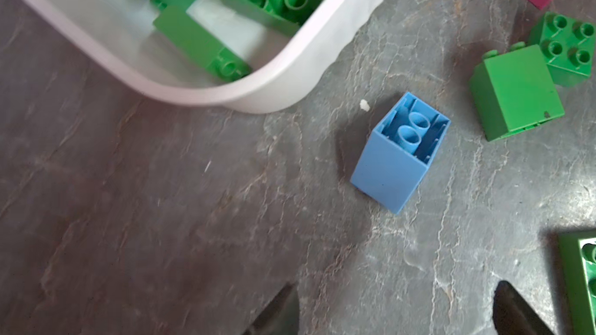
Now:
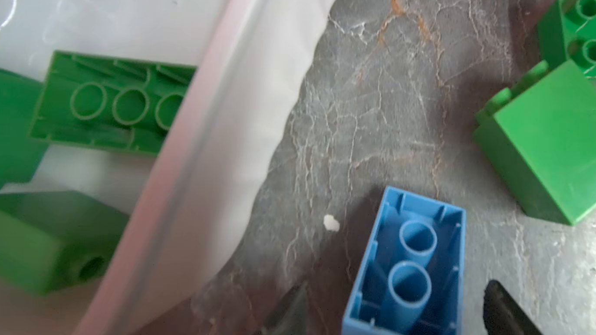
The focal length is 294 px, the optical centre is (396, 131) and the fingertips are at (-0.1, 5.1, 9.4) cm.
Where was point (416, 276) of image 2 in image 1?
[413, 136]
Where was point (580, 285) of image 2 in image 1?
[506, 191]
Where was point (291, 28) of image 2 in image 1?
out of view
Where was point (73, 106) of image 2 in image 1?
out of view
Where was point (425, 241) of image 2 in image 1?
[423, 124]
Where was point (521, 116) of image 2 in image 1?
[499, 64]
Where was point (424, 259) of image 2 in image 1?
[420, 131]
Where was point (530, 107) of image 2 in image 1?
[506, 61]
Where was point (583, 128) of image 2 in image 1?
[532, 83]
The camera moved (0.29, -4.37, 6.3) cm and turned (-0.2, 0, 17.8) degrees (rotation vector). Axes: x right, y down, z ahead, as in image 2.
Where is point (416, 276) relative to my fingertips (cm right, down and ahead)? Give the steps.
Same point in image 1: (413, 136)
Lens distortion: small
Corrected for the turn = (413, 136) rotated by (0.2, 0, -17.8) degrees = (414, 130)
Shift in y = 130 − 276 = -146 px
Pixels from centre = 130 − 131 = -1 px
Depth = (focal length × move down − pixels from centre × move ahead) / shift = (294 × (-4.37) − (-1) × 6.3) / (-146) = (-1284.78 − (-6.3)) / (-146) = -1278.48 / (-146) = 8.8 cm
Right of the camera ≈ 0.6 cm
Down from the camera ≈ 4.0 cm
From the fingertips = (right, down, depth) − fingertips = (0.6, 4.0, 8.8) − (-0.1, 5.1, 9.4) = (0.7, -1.1, -0.6) cm
Would the fingertips close on that exact spot? maybe
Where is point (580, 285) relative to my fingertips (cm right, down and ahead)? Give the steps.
Same point in image 1: (506, 191)
Lens distortion: small
Corrected for the turn = (506, 191) rotated by (0.2, 0, -17.8) degrees = (519, 153)
Shift in y = 153 − 285 = -132 px
Pixels from centre = 153 − 131 = 22 px
Depth = (focal length × move down − pixels from centre × move ahead) / shift = (294 × (-4.37) − 22 × 6.3) / (-132) = (-1284.78 − 138.6) / (-132) = -1423.38 / (-132) = 10.8 cm
Right of the camera ≈ 6.8 cm
Down from the camera ≈ 5.3 cm
From the fingertips = (right, down, depth) − fingertips = (6.8, 5.3, 10.8) − (-0.1, 5.1, 9.4) = (6.9, 0.2, 1.4) cm
Would the fingertips close on that exact spot? no
